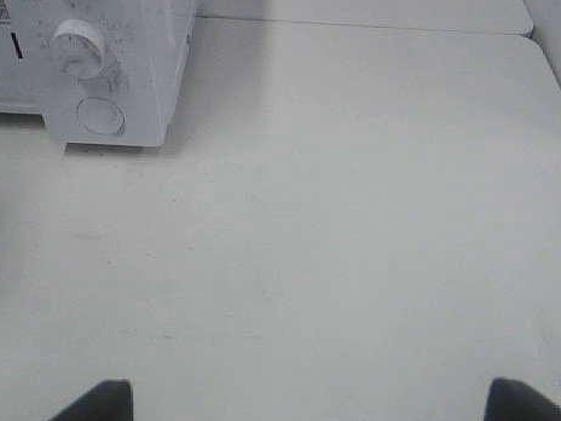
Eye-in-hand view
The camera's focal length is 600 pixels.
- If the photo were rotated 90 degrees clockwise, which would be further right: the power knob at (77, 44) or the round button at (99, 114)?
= the power knob
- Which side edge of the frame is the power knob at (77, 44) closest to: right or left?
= left
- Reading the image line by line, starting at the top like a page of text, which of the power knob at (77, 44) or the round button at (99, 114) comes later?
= the round button
